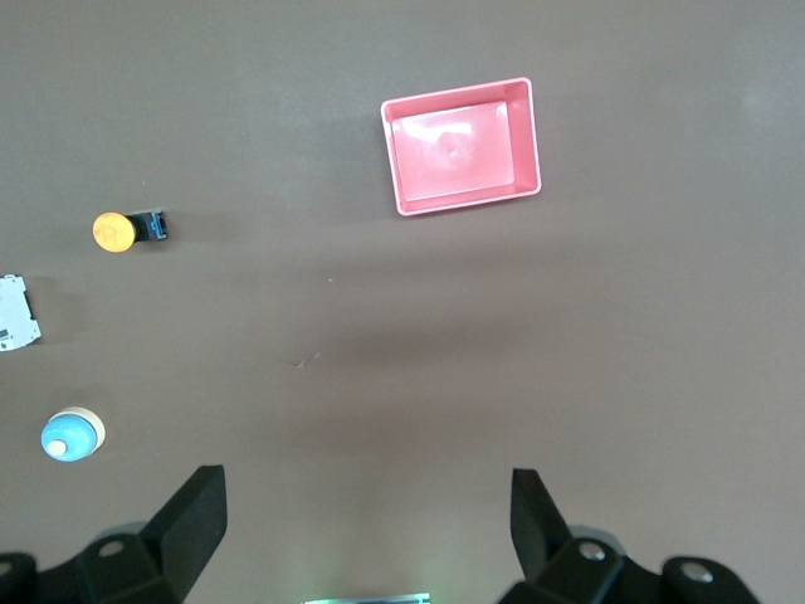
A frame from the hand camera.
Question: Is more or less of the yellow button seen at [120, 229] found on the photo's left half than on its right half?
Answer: more

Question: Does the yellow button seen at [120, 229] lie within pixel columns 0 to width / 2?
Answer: yes

